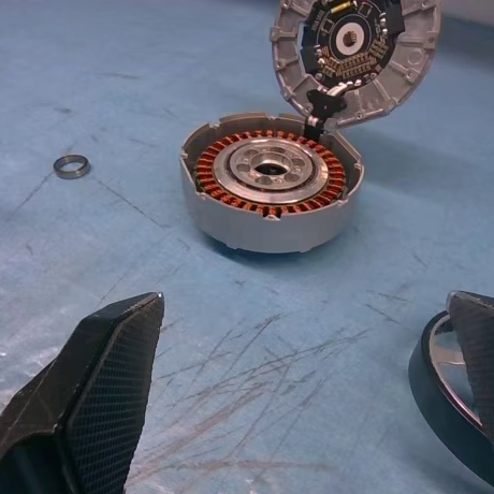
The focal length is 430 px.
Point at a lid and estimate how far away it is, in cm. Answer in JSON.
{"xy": [368, 45], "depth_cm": 22.3}
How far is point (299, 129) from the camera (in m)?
0.25
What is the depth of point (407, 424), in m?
0.16
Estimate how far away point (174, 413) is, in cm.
15.8
